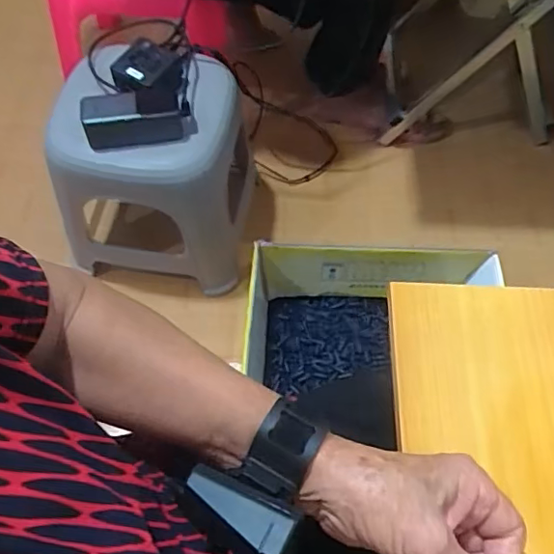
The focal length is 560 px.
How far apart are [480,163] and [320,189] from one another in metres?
0.385

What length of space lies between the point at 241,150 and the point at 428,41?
0.588 m

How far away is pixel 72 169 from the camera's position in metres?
0.812

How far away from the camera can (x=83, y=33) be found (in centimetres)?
106.5

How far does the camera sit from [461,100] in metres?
1.269

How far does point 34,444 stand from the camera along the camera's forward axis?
0.942 ft

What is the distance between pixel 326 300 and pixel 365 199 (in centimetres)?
30.3

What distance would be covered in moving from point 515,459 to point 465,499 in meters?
0.114

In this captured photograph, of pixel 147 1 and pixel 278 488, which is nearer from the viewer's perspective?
pixel 278 488

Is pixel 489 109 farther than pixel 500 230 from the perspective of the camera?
Yes

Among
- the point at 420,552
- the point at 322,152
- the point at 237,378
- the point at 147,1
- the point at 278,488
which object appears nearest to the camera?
the point at 420,552

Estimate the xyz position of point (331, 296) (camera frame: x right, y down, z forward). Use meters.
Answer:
(0.095, 0.034, 0.971)

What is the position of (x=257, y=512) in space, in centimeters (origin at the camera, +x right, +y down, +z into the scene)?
(-1.1, 12.8, 30.4)

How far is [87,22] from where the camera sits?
1037mm

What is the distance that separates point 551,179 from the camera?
122.8 cm

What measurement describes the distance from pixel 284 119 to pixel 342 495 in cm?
102.8

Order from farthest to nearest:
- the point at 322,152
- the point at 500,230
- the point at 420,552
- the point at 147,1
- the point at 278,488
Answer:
1. the point at 322,152
2. the point at 500,230
3. the point at 147,1
4. the point at 278,488
5. the point at 420,552

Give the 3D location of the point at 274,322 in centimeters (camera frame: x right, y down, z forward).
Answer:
(-0.4, 7.9, 95.6)

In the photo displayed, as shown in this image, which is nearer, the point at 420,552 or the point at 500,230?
the point at 420,552

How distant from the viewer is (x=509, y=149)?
1.256 m

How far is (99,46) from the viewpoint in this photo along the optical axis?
2.859ft

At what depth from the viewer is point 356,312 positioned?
961 millimetres

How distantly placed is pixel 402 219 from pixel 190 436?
91.4cm
